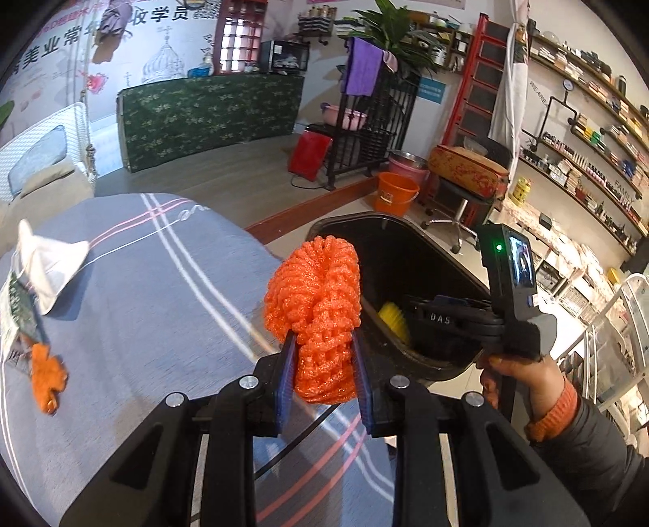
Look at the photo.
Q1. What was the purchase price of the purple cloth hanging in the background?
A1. The photo cannot tell.

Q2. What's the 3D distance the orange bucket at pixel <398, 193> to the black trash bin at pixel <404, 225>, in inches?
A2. Approx. 47.5 in

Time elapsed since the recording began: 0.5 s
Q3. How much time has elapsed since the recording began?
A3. The elapsed time is 0.5 s.

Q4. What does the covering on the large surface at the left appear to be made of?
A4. It appears to be made of woven fabric.

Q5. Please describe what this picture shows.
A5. The picture shows a gripper holding a bundle of orange netting beside a cloth-covered surface, with a hand holding another gripper device over a black bin in a cluttered room with shelves.

